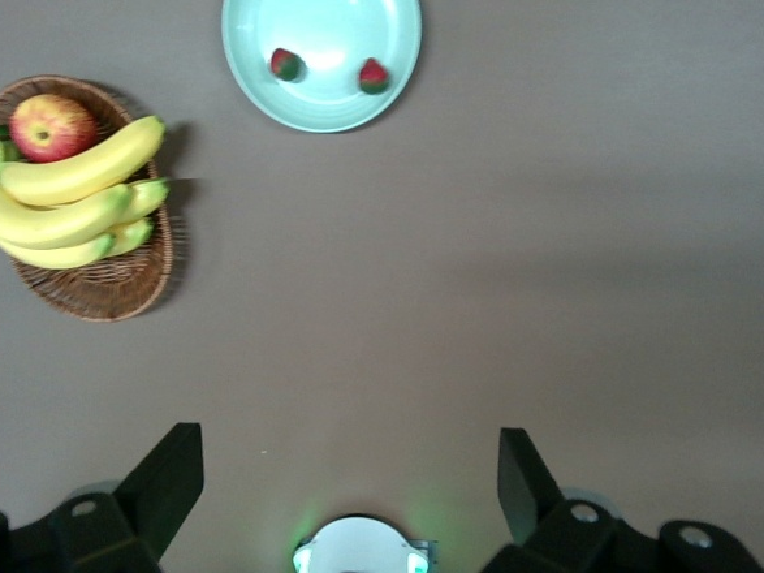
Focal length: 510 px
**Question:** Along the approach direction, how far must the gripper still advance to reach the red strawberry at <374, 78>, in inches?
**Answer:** 14.0

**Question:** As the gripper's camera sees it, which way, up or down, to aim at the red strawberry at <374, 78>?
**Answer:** up

